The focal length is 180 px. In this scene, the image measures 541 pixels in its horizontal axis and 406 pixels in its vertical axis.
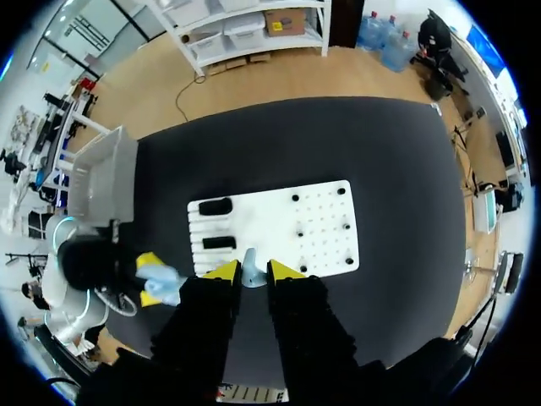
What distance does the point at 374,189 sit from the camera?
0.908 feet

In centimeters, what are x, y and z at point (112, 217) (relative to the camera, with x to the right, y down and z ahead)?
(-31.2, 4.3, 28.2)

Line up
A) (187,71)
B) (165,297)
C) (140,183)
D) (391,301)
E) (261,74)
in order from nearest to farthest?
(165,297) → (391,301) → (140,183) → (261,74) → (187,71)

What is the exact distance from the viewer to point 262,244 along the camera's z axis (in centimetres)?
29.3

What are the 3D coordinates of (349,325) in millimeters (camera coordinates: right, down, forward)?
(173, 247, 248)

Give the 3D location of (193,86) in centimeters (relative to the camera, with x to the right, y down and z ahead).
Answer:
(-61.5, -101.9, 133.0)

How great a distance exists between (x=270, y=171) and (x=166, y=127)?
141.2cm

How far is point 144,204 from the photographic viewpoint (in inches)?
14.04

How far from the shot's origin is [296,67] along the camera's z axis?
1.175 metres

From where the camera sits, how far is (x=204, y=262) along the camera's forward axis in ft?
1.003

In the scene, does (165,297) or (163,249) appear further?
(163,249)

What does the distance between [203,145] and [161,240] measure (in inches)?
8.77

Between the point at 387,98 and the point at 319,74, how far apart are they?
3.787 ft

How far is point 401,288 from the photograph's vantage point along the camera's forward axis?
23.7 cm

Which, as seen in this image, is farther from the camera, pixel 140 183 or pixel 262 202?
pixel 140 183

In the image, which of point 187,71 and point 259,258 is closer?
point 259,258

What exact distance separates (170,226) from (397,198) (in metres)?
0.456

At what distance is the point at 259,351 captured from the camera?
0.884ft

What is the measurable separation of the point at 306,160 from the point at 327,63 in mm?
1446

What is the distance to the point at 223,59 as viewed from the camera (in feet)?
3.883

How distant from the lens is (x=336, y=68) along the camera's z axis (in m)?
1.112

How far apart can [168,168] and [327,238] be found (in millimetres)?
349

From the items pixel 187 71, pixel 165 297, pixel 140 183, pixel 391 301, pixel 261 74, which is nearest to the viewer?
pixel 165 297
